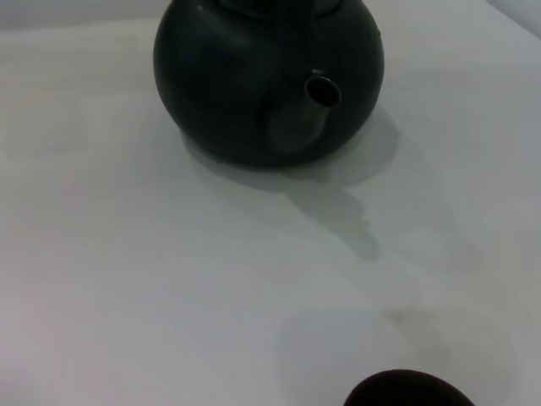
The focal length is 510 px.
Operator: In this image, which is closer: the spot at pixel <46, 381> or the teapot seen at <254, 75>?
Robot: The spot at pixel <46, 381>.
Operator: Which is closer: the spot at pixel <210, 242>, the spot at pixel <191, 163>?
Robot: The spot at pixel <210, 242>.
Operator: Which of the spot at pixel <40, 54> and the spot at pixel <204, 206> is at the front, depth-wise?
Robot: The spot at pixel <204, 206>.
